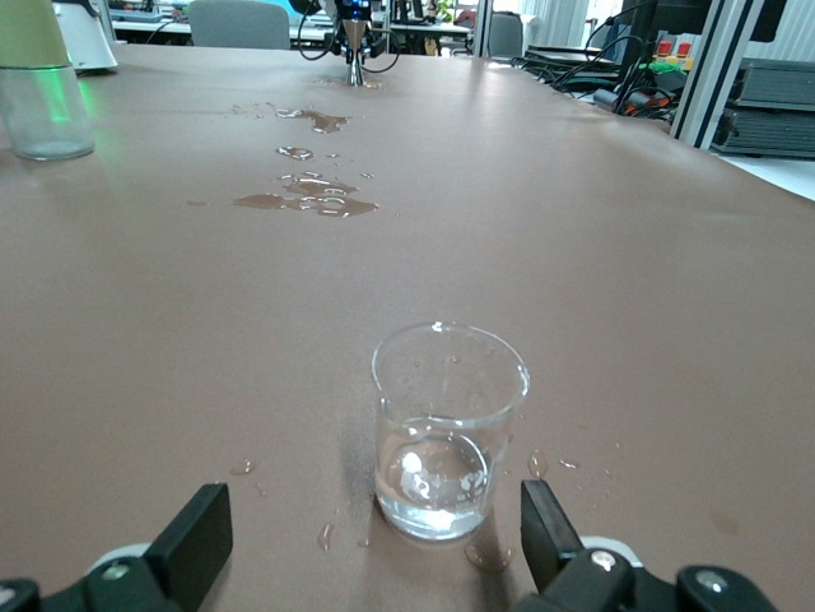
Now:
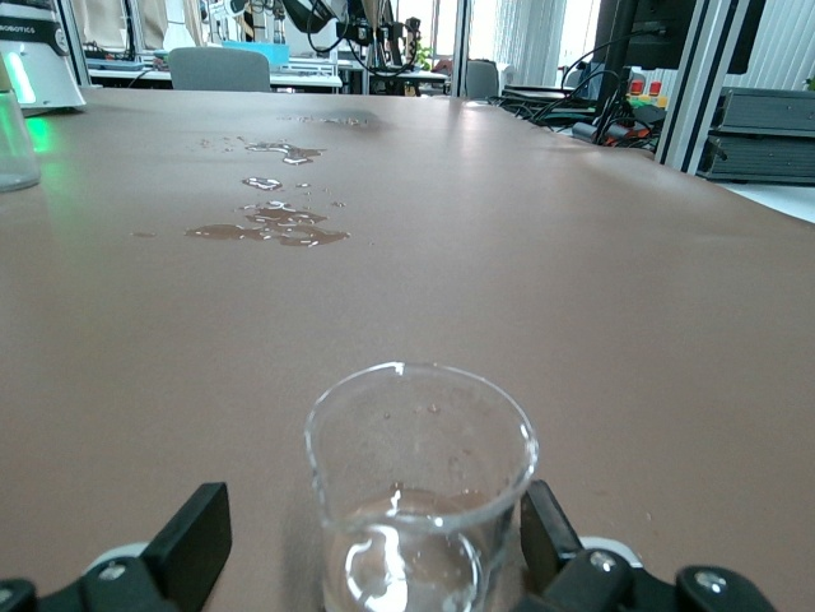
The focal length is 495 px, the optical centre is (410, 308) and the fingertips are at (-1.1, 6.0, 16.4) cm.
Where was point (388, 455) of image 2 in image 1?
[418, 394]
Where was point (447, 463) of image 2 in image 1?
[464, 400]
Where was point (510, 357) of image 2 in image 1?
[518, 319]
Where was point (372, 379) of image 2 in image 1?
[405, 335]
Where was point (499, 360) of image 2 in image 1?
[510, 325]
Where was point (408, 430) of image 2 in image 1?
[433, 376]
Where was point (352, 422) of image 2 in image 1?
[388, 369]
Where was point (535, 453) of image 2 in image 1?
[527, 382]
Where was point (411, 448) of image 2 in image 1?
[436, 389]
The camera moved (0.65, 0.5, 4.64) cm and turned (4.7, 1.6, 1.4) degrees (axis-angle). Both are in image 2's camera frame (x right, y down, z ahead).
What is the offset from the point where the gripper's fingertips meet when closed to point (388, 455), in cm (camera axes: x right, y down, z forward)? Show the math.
In image 1: (418, 394)
Lens distortion: small
Corrected for the turn = (418, 394) rotated by (-4.7, -1.6, -1.4) degrees = (407, 436)
Parallax in x = 407 − 388 = 19 px
Pixels from centre = 407 − 410 = -3 px
Depth = (focal length × move right − pixels from centre × move ahead) ÷ parallax = (495 × 0.65 − (-3) × 4.64) ÷ 19 = (321.75 − (-13.92)) ÷ 19 = 335.67 ÷ 19 = 17.7 cm
Right of the camera = (x − centre x) × depth ÷ focal length = (388 − 410) × 17.7 ÷ 495 = -0.8 cm
Down from the camera = (y − centre y) × depth ÷ focal length = (455 − 308) × 17.7 ÷ 495 = 5.3 cm
Offset = (right, down, depth) − fingertips = (-0.8, 5.3, 17.7) − (-1.1, 6.0, 16.4) = (0.3, -0.7, 1.3) cm
Is that point where the fingertips would close? maybe
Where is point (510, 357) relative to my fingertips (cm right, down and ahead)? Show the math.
In image 1: (518, 319)
Lens distortion: small
Corrected for the turn = (518, 319) rotated by (-4.7, -1.6, -1.4) degrees = (505, 357)
Parallax in x = 505 − 510 = -5 px, too small to triangulate
Estimated depth ≈ 25.0 cm
Right of the camera = (x − centre x) × depth ÷ focal length = (510 − 410) × 25.0 ÷ 495 = 5.1 cm
Down from the camera = (y − centre y) × depth ÷ focal length = (357 − 308) × 25.0 ÷ 495 = 2.5 cm
Offset = (right, down, depth) − fingertips = (5.1, 2.5, 25.0) − (-1.1, 6.0, 16.4) = (6.2, -3.5, 8.6) cm
Is that point where the fingertips would close? no
